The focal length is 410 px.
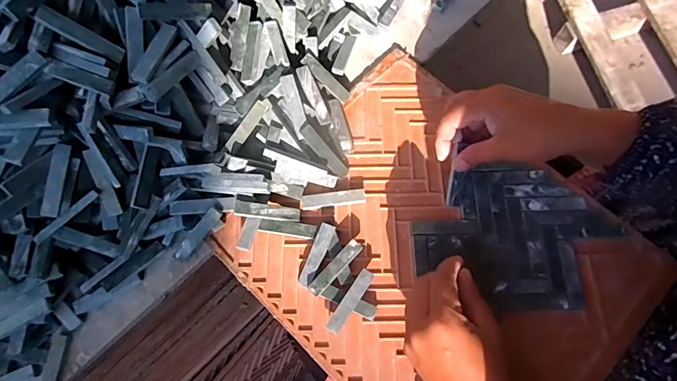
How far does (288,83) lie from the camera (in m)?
0.397

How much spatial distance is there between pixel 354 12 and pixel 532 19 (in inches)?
28.59

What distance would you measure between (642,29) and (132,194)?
114.0 centimetres

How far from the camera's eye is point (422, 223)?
0.397m

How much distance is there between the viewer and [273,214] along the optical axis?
0.386 m

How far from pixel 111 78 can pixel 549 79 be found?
0.967 m

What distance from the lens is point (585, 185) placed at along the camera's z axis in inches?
17.51

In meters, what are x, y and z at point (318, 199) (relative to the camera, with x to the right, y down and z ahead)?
(-0.019, 0.009, 0.401)

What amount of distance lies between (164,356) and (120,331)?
6.62 inches

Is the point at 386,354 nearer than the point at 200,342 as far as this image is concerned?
Yes

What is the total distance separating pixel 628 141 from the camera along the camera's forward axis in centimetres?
31.6

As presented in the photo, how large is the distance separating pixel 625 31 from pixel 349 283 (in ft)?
3.112

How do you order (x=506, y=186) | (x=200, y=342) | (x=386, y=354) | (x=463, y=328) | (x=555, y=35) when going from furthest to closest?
(x=555, y=35) → (x=200, y=342) → (x=506, y=186) → (x=386, y=354) → (x=463, y=328)

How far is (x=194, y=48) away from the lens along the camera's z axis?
1.199 ft

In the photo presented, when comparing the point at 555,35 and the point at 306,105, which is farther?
the point at 555,35

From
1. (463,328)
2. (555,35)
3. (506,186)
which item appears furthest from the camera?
(555,35)

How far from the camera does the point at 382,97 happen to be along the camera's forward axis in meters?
0.444

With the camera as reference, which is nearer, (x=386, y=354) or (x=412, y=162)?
(x=386, y=354)

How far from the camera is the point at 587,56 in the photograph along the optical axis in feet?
2.909

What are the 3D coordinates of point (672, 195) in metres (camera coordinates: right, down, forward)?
(0.253, 0.004, 0.315)

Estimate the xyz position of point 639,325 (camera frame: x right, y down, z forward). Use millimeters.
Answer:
(268, 121, 367)

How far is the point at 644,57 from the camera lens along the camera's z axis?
96.7 cm

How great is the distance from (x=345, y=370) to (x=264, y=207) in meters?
0.163
